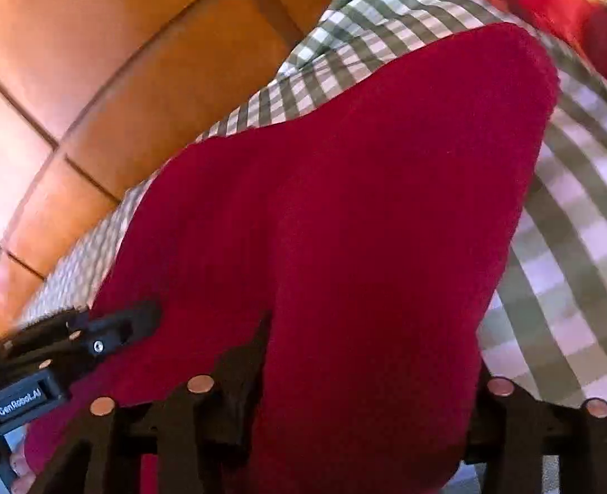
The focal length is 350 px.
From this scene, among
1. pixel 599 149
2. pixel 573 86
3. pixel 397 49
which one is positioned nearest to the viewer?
pixel 599 149

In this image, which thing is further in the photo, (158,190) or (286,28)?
(286,28)

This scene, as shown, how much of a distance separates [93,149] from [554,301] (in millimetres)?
551

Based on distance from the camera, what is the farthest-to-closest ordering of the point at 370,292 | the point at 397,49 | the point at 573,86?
the point at 397,49 > the point at 573,86 > the point at 370,292

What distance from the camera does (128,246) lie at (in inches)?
6.07

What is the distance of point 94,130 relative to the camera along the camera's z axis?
41.2cm

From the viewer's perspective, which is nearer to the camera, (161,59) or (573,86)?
(573,86)

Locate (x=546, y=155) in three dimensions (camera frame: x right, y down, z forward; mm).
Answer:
(112, -42, 127)

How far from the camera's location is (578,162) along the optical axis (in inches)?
4.52

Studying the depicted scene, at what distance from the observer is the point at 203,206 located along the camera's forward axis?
148 millimetres

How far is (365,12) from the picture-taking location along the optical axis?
1.017 ft

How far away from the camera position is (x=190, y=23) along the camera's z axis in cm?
32.8

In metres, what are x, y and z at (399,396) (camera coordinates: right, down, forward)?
(0.019, 0.032, 0.066)

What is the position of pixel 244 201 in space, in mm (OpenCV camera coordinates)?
(-24, -18, 138)

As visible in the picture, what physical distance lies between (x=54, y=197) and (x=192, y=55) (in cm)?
35.5

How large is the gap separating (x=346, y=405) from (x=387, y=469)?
0.057 feet

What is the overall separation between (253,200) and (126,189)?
0.45 m

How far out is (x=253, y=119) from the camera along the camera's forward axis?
32.6cm

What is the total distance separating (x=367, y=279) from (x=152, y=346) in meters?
0.10

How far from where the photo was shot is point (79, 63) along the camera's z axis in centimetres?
33.6

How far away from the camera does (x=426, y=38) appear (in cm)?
23.3

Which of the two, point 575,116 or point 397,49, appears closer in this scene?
point 575,116

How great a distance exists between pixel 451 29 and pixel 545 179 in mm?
177
